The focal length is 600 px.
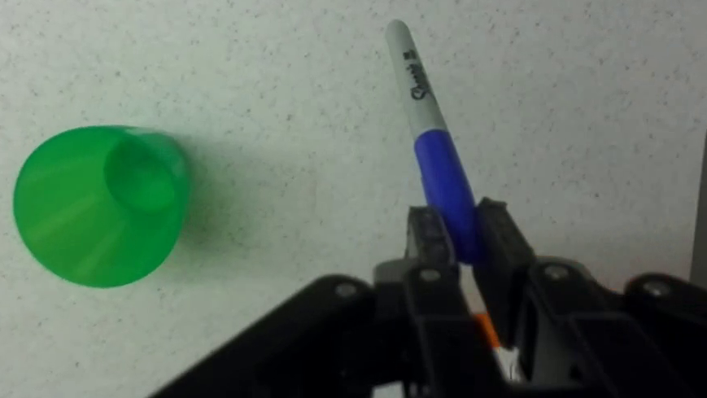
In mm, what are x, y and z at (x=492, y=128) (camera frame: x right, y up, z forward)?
(83, 42, 355)

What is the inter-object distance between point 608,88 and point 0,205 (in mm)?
368

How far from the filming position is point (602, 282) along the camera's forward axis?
15.08 inches

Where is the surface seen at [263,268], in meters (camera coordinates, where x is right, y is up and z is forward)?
(-0.056, -0.043, 0.371)

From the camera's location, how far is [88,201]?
32.3cm

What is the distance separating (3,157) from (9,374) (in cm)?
14.0

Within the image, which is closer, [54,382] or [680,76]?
[680,76]

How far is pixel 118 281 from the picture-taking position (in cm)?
29.4

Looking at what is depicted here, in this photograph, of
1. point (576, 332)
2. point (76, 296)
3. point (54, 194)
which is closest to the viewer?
point (576, 332)

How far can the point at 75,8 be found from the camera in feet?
1.08

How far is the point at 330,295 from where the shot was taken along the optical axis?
0.390 ft

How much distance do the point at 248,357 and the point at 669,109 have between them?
0.34m

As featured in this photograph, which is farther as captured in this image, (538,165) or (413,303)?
(538,165)

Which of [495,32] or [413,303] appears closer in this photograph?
[413,303]

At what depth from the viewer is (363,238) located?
36.9cm

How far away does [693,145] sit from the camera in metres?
0.36

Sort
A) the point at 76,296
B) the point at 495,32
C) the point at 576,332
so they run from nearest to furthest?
the point at 576,332, the point at 495,32, the point at 76,296

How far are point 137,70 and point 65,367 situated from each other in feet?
0.64

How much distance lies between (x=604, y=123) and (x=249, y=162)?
0.701 feet

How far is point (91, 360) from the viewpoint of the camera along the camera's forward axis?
38.1cm

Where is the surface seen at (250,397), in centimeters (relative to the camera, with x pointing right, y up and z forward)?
(-1.6, -3.1, 9.3)

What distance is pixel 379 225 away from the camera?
367 millimetres

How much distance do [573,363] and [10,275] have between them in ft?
1.19
